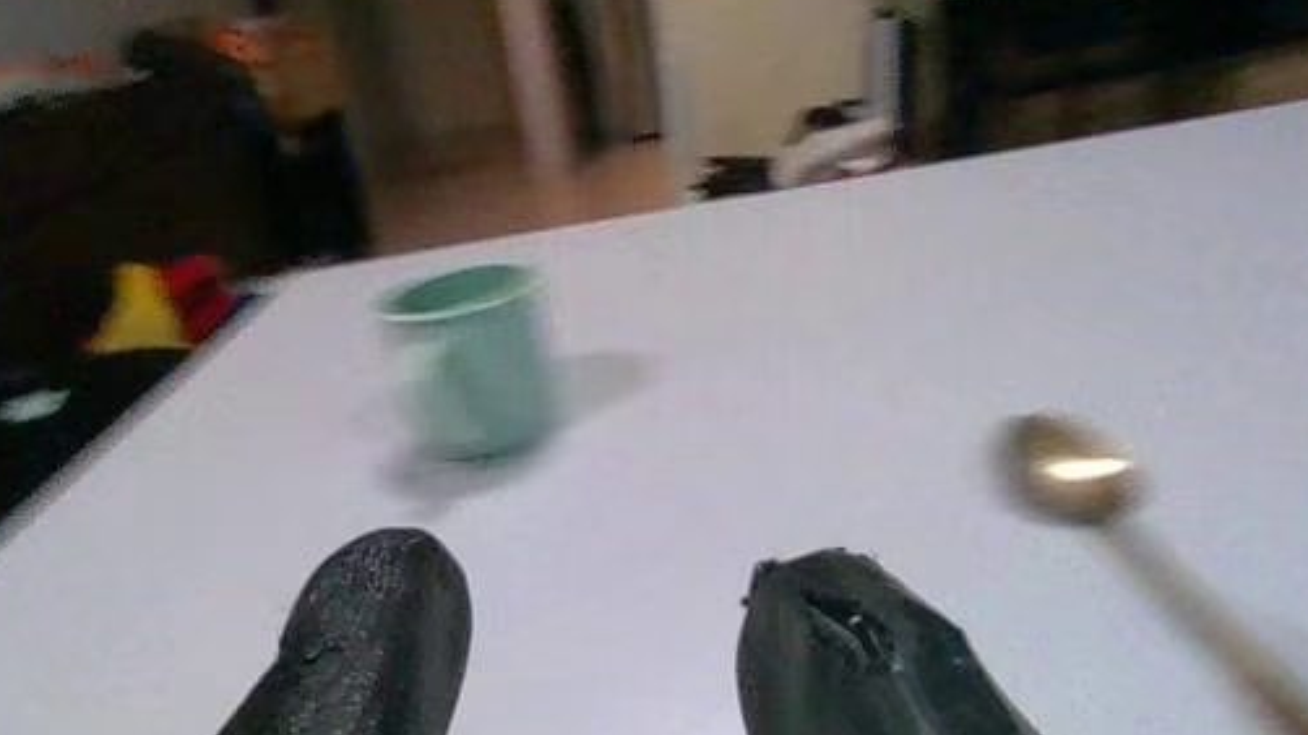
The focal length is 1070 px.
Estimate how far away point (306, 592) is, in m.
0.091
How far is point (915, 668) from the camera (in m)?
0.070
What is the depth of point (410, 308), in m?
0.530
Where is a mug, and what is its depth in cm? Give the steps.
Location: (470, 360)
Edges: (407, 379), (548, 350)
Span in pixels = sqrt((548 - 407)^2 + (379 - 350)^2) = 144 px
Real span ≈ 6.9 cm
Depth = focal length * real span / span in pixels = 1070 * 6.9 / 144 = 51.3 cm
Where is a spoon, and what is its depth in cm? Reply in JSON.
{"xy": [1132, 546], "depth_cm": 35.8}
